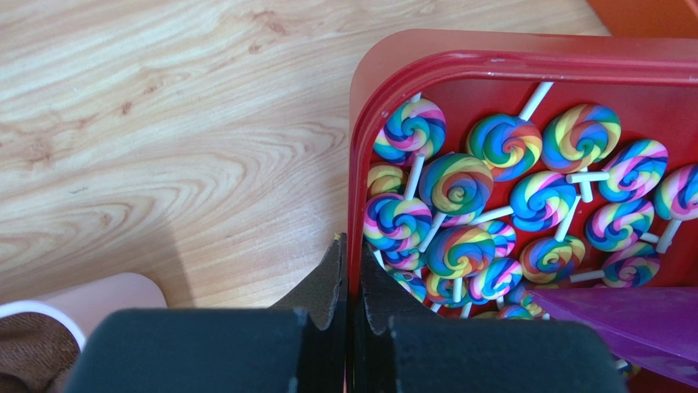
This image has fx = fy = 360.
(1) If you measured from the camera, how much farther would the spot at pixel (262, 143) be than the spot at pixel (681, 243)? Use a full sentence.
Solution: The extra depth of the spot at pixel (262, 143) over the spot at pixel (681, 243) is 8.2 centimetres.
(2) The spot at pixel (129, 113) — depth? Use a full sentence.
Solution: The camera depth at the spot at pixel (129, 113) is 24.0 centimetres.
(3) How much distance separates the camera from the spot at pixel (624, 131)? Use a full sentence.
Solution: The camera is separated from the spot at pixel (624, 131) by 14.0 centimetres.
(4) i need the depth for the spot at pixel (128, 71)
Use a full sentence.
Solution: Relative to the camera, the spot at pixel (128, 71) sits at a depth of 23.8 centimetres.
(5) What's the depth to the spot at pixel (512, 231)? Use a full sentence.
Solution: Along the camera's viewing axis, the spot at pixel (512, 231) is 14.9 centimetres out.
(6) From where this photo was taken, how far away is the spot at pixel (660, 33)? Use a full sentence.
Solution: The range from the camera to the spot at pixel (660, 33) is 20.3 centimetres.
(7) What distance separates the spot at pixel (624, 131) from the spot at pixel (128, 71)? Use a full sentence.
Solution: The 3D distance between the spot at pixel (624, 131) and the spot at pixel (128, 71) comes to 28.5 centimetres.
